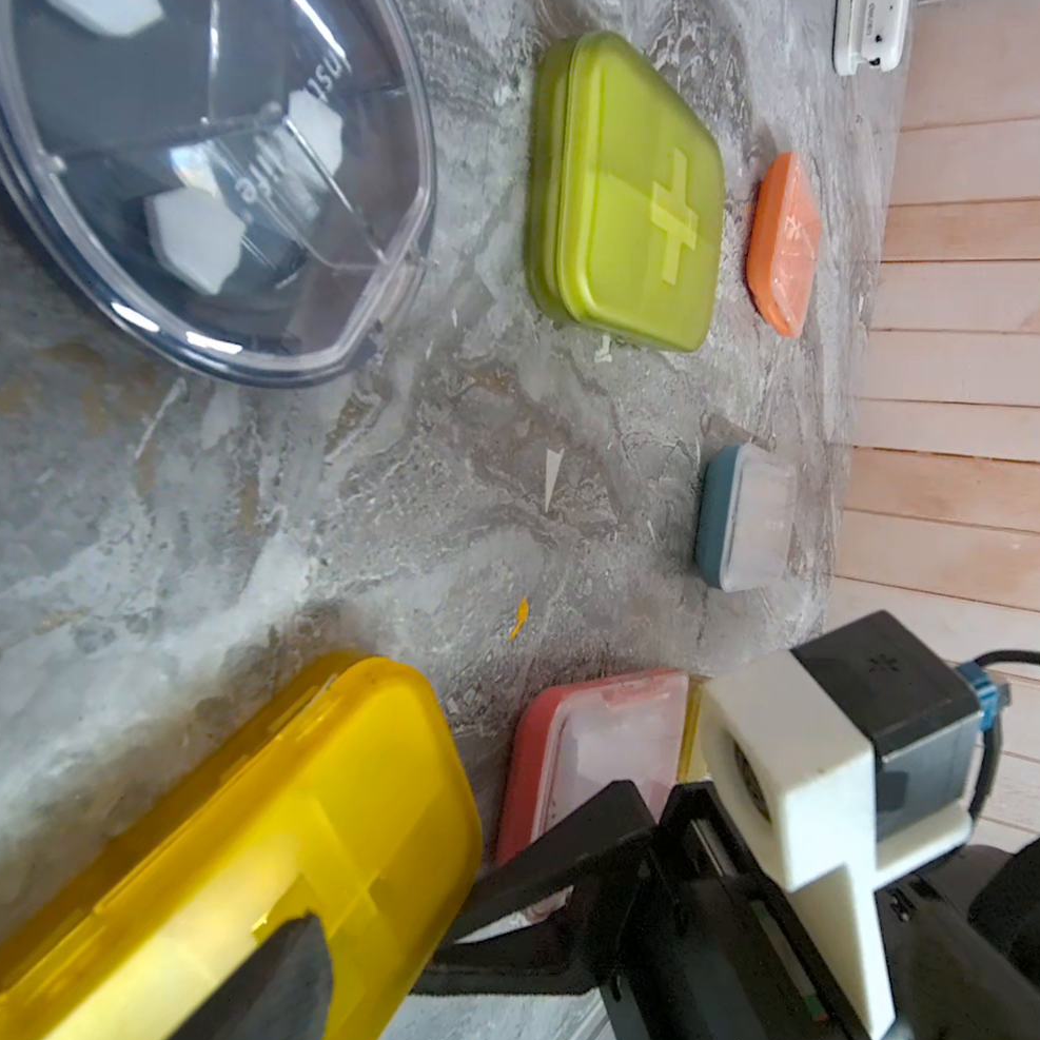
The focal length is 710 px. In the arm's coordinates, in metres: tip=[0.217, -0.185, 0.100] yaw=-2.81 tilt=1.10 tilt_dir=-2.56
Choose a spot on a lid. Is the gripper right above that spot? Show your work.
Lid: pixel (187, 72)
Spot straight below the gripper: (283, 799)
Gap right in the picture: about 0.004 m
Gap up in the picture: about 0.110 m
Picture right, in the arm's axes = (cos(yaw), sin(yaw)) = (cos(-2.81), sin(-2.81)) = (-0.946, -0.326)
Picture up, in the arm's axes = (-sin(yaw), cos(yaw)) = (0.326, -0.946)
Move = gap right * picture right + gap up * picture up = 0.004 * (-0.946, -0.326) + 0.110 * (0.326, -0.946) = (0.032, -0.105) m
New position = tip + move = (0.217, -0.185) + (0.032, -0.105) = (0.249, -0.290) m
Length of the move = sqrt(0.032^2 + (-0.105)^2) = 0.110 m
Lined up (within 0.02 m)? 0.110 >= 0.02, so no
